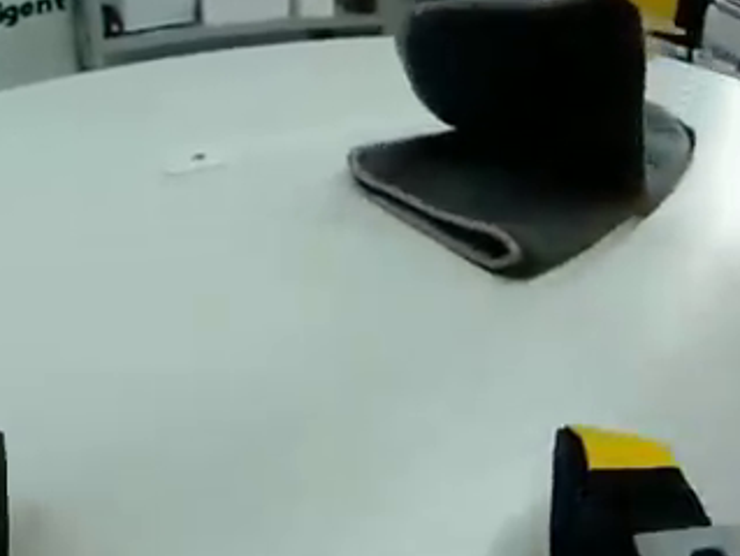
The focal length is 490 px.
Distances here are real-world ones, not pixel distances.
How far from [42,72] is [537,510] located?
260.5 cm

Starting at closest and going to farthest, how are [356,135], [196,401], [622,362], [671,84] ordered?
[196,401] < [622,362] < [356,135] < [671,84]

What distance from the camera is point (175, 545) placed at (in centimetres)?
11.3

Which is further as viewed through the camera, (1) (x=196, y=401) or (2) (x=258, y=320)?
(2) (x=258, y=320)

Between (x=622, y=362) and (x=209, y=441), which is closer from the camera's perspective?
(x=209, y=441)

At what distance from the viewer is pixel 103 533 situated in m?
0.110

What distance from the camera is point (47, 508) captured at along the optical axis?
0.112 m

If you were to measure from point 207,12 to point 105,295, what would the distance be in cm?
217.1

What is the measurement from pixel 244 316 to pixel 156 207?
126 millimetres

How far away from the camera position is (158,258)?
0.234 m

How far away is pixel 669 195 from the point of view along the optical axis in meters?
0.340

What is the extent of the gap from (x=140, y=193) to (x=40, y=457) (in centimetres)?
21.3

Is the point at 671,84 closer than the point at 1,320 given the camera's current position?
No

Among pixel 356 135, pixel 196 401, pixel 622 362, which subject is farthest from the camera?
pixel 356 135

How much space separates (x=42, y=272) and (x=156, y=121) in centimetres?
28.9

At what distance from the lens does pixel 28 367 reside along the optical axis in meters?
0.158

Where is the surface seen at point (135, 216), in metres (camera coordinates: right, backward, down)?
(-0.140, -0.270, -0.035)

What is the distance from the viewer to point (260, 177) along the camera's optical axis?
32.8 centimetres

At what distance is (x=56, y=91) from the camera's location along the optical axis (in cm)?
59.9

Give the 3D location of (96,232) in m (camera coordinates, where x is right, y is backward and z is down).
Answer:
(-0.156, -0.250, -0.024)

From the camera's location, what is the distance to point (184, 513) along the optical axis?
0.400ft

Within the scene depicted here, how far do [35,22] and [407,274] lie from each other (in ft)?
8.144

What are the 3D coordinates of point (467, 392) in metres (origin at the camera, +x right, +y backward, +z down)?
(0.036, -0.172, 0.041)
